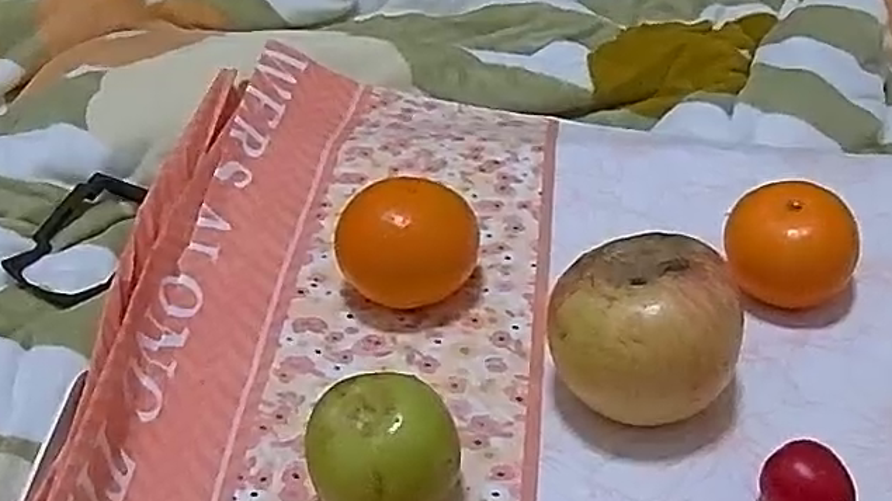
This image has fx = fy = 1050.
Ignoring perspective, the bigger of the tangerine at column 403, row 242 and the small red tomato at column 809, row 496 is the tangerine.
For the small red tomato at column 809, row 496 to get to the tangerine, it must be dragged across the image to the left.
In image terms, the vertical direction the small red tomato at column 809, row 496 must move to reach the tangerine is up.
